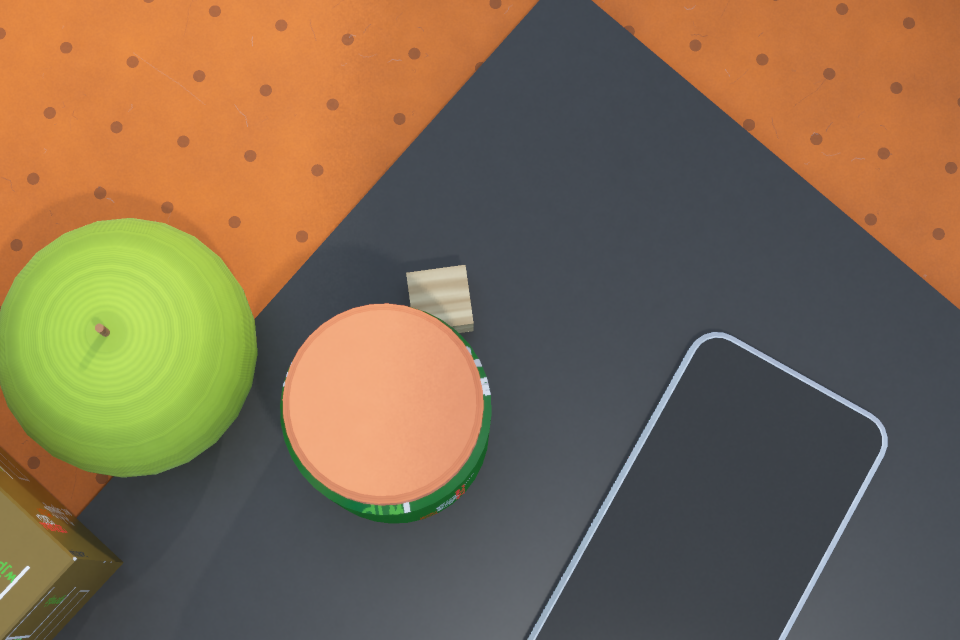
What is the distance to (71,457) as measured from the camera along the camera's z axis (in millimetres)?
600

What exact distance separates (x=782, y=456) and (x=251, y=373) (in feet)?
0.560

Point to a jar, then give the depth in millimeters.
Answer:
(387,412), 552 millimeters

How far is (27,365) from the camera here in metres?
0.587

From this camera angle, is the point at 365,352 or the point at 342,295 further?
the point at 342,295

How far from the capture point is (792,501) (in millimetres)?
640

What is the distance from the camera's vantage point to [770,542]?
639 mm

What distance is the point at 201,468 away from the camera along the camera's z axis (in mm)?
649

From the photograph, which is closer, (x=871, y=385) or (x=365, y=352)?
(x=365, y=352)

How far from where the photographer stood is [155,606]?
0.643 metres

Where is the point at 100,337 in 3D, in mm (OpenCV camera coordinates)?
(-109, 5, 581)

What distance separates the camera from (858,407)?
646 mm

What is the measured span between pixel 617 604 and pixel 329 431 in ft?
0.437

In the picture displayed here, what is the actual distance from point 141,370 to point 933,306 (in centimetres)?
25.8

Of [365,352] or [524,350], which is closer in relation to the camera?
[365,352]

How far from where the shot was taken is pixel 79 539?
60.7cm

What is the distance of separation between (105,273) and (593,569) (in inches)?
7.06

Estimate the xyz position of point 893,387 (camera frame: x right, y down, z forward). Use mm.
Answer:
(134, 22, 654)
